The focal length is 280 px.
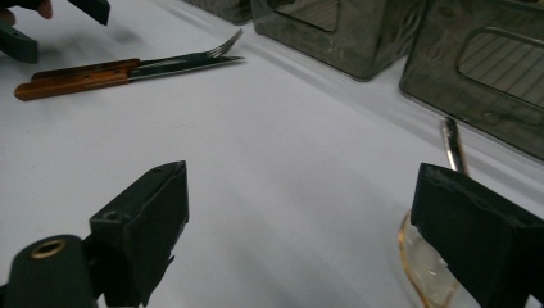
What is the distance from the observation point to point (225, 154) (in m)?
0.19

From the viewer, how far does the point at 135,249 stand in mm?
62

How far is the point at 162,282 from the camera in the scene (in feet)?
0.45

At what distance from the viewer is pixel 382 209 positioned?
154 mm

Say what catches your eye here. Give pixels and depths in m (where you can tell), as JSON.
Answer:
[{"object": "clear yellowish spoon", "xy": [420, 270]}, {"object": "dark handle", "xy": [453, 145], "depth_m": 0.181}]

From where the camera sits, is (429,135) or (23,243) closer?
(23,243)

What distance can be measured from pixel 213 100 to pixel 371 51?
0.13 meters

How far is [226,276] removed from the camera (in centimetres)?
13.6

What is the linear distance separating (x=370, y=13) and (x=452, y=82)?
73 mm

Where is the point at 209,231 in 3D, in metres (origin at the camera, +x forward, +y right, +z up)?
(0.153, -0.034, -0.043)

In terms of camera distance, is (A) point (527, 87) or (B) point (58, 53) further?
(B) point (58, 53)

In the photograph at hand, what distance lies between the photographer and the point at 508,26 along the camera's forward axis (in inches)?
5.72

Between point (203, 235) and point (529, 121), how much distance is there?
0.20 m

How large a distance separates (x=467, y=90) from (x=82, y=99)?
0.30 meters

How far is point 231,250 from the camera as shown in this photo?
0.14 metres

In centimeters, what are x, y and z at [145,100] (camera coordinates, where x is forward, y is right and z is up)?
(23.8, -10.8, 4.6)

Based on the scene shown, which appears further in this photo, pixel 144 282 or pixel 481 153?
pixel 481 153

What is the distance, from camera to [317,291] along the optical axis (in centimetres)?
12.9
